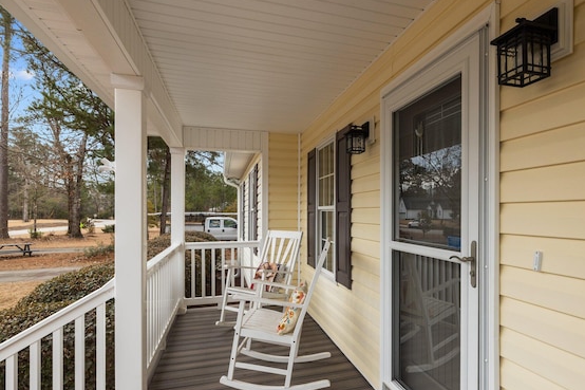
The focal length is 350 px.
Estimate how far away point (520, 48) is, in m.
1.243
